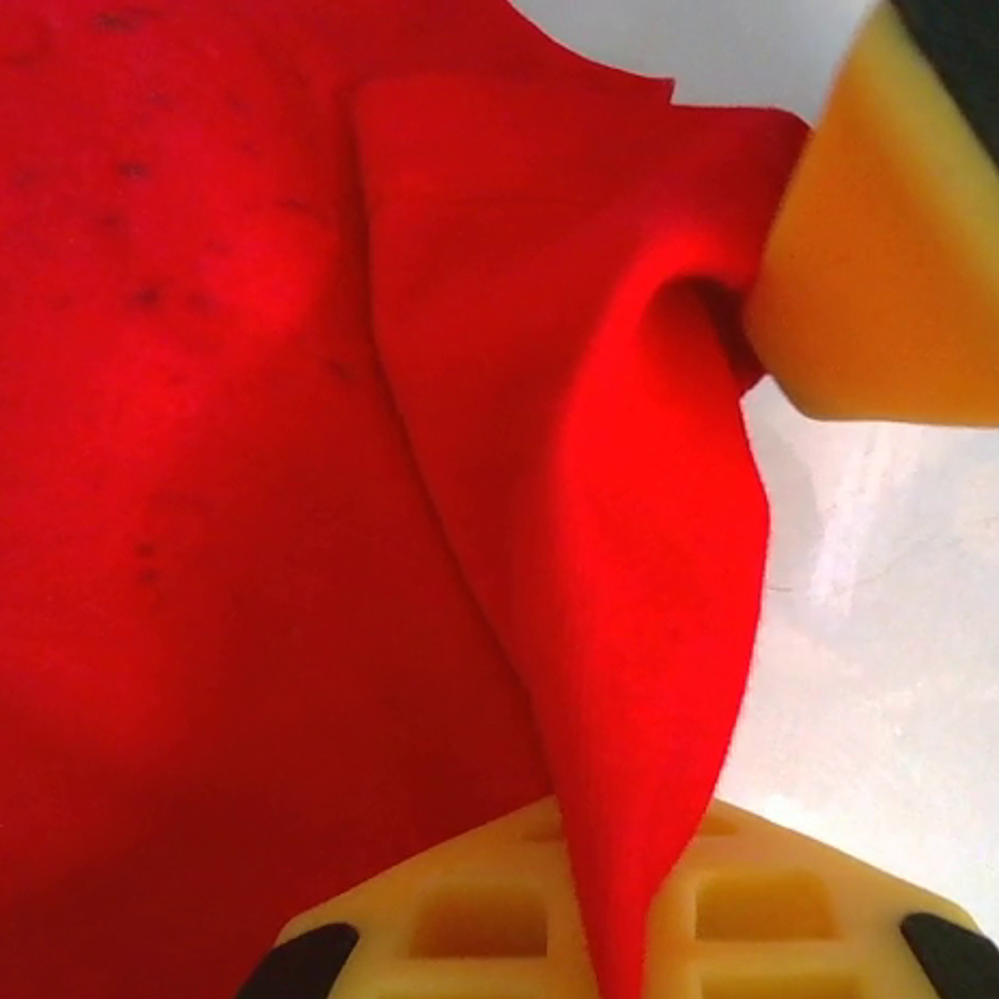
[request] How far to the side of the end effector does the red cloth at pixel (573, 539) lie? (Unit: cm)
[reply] Left: 0.6 cm
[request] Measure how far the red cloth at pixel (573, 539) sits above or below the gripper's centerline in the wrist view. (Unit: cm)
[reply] Up: 3.2 cm
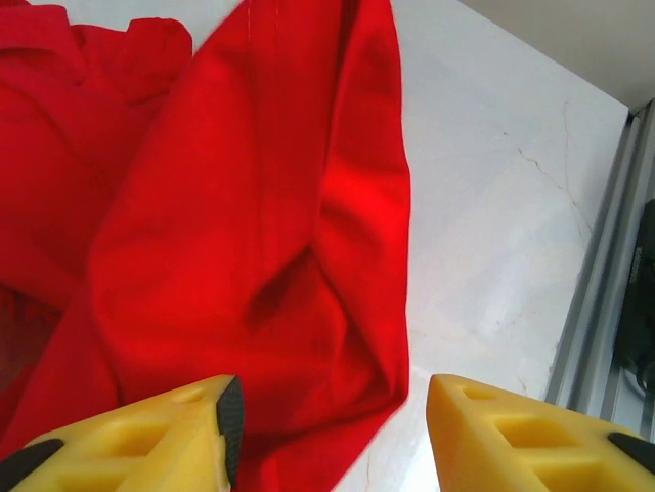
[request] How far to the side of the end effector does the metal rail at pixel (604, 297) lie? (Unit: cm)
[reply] Right: 22.3 cm
